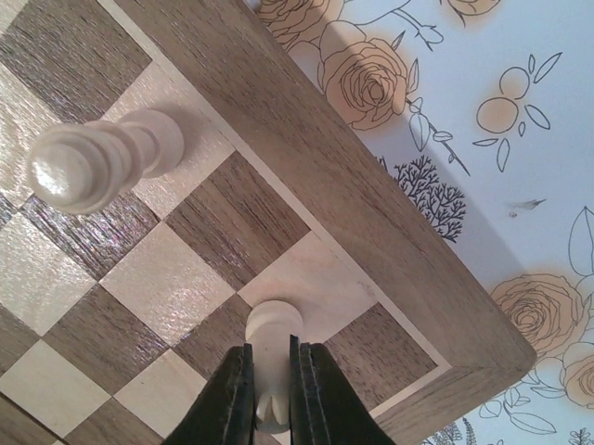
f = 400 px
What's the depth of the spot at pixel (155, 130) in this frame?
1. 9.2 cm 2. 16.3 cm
1.
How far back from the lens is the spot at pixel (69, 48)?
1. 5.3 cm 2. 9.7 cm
2.
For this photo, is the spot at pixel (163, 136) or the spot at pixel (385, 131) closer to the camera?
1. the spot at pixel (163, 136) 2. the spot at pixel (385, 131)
1.
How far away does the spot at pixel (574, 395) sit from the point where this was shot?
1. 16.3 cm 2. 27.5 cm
1.
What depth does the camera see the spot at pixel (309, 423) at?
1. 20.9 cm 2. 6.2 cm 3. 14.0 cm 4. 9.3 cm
2.
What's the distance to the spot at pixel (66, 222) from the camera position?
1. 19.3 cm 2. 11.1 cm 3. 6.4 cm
2.
